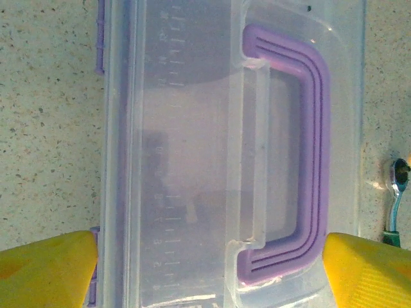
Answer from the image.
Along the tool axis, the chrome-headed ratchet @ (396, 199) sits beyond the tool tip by 183 millimeters.
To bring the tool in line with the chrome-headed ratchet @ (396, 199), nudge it right.
